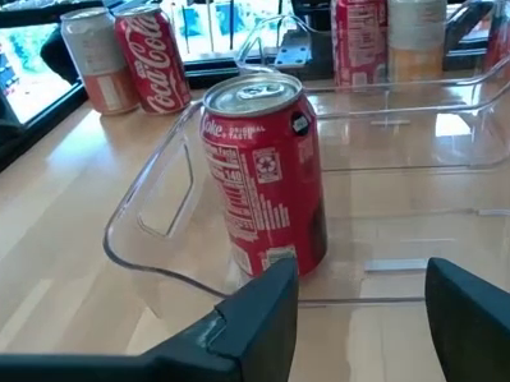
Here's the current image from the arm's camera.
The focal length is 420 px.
Operator: what is distance of the can at 267,183 to the camera
Answer in a sentence.
Robot: From where the picture was taken, the can at 267,183 is about 22.1 centimetres away.
Operator: Is the can at 267,183 left or right of the robot hand? Answer in a sentence.
Robot: Horizontally, the can at 267,183 is offset from the gripper to the left.
